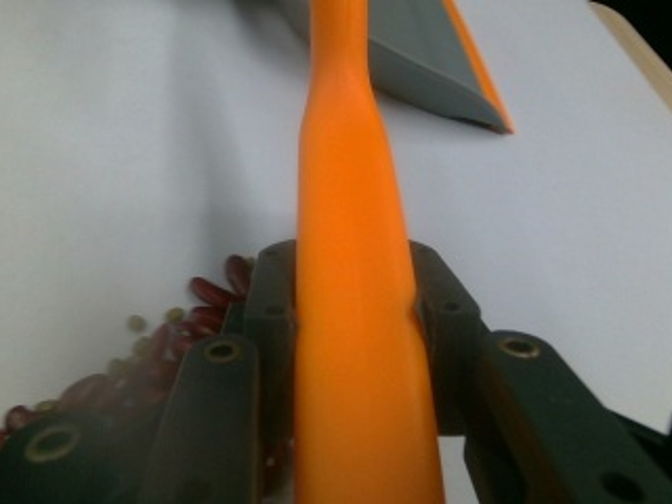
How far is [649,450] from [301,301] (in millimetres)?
57

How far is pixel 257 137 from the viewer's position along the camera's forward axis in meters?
0.193

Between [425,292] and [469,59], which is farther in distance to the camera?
[469,59]

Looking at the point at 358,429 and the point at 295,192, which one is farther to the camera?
the point at 295,192

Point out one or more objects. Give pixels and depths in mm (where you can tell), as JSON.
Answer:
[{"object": "brush", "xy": [351, 261], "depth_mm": 87}, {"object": "beans", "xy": [152, 355], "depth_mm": 127}, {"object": "pan", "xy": [414, 53]}]

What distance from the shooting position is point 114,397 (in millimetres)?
103

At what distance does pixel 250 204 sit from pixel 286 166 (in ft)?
0.091

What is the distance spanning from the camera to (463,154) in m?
0.233

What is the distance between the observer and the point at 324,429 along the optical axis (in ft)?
0.232

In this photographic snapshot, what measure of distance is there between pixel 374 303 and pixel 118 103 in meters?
0.153

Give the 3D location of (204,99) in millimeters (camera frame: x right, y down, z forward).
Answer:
(-58, -67, 197)

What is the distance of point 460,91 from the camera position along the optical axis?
0.228 metres

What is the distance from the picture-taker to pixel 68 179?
0.496 feet

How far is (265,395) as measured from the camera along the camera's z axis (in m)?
0.076

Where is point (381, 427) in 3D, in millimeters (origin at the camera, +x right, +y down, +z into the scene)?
(7, 27, 70)

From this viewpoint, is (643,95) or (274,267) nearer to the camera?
(274,267)

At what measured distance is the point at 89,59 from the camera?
0.618 ft

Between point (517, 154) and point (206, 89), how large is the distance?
16.3 centimetres
